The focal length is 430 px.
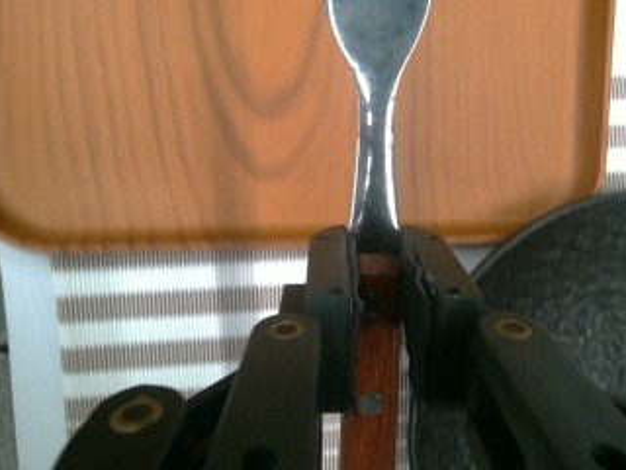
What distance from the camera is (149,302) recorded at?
0.620 ft

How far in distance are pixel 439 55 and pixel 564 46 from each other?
2.35 inches

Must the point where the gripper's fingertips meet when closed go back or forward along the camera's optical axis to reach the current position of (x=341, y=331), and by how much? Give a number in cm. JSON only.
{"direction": "back", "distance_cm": 3.7}

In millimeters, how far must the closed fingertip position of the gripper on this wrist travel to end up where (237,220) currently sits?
88

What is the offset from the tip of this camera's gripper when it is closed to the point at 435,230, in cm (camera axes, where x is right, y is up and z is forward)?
(4.1, 0.9, 8.1)

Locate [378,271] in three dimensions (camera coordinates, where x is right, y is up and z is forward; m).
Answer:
(0.014, -0.008, 0.089)

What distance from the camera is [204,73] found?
0.18 m

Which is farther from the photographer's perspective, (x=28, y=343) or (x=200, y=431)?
(x=28, y=343)

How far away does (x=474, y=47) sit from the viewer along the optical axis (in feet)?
0.61

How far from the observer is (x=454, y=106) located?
188 mm

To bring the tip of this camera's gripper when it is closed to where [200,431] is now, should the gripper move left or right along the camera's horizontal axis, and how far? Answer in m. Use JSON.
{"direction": "left", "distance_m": 0.031}

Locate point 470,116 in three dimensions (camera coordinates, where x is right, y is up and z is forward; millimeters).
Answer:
(72, 54, 189)

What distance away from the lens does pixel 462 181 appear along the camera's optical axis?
0.19m

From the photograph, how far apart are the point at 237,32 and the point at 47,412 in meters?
0.18

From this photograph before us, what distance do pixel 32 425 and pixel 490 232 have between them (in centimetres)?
22.1

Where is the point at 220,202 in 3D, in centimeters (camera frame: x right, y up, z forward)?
(-3.9, 1.4, 18.4)

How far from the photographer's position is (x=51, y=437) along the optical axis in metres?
0.19

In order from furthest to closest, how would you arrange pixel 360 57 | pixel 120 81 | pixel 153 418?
pixel 120 81 → pixel 360 57 → pixel 153 418

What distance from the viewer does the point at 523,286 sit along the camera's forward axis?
0.605 feet

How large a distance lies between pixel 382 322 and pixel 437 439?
12.9 cm

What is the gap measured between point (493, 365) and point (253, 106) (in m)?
0.15

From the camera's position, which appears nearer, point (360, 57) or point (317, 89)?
point (360, 57)

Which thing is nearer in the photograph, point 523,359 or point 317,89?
point 523,359

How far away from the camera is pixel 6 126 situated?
176 mm

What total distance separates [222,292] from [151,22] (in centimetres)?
11.5

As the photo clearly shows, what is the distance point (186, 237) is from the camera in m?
0.18

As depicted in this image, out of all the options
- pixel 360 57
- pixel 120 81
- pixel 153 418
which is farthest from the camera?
pixel 120 81
